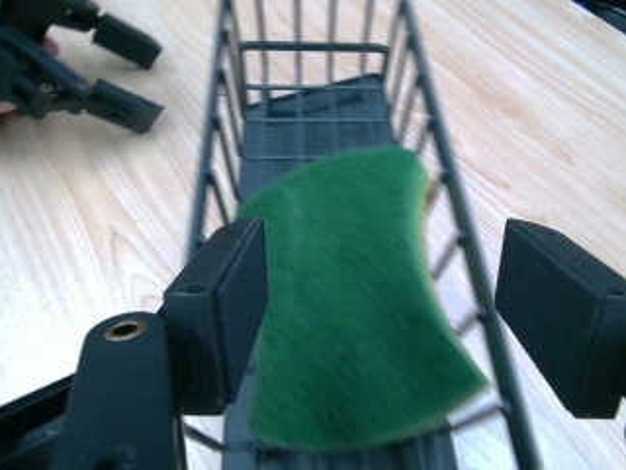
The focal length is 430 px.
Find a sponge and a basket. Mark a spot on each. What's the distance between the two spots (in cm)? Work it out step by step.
Sponge: pixel (366, 369), depth ≈ 12.9 cm
Basket: pixel (323, 91), depth ≈ 26.3 cm
Offset in the image plane ≈ 13.2 cm
Depth offset = 26.3 - 12.9 = 13.4 cm
Straight-line distance = √(offset in the image plane² + depth offset²) = √(13.2² + 13.4²) = 18.8 cm
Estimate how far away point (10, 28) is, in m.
0.222
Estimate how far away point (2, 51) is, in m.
0.211
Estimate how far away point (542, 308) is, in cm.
8.4
